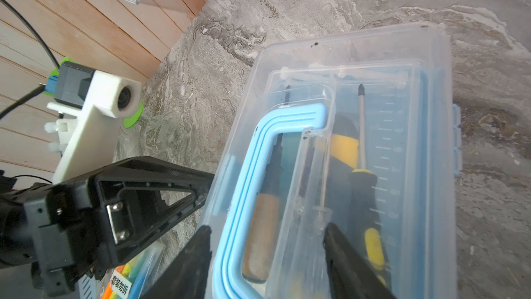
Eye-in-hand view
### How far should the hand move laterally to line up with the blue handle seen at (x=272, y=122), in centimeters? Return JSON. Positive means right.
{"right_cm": 0.6}

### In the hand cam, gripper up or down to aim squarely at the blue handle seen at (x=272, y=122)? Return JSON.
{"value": "up"}

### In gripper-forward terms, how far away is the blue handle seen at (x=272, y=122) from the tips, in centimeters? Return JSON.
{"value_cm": 6.4}

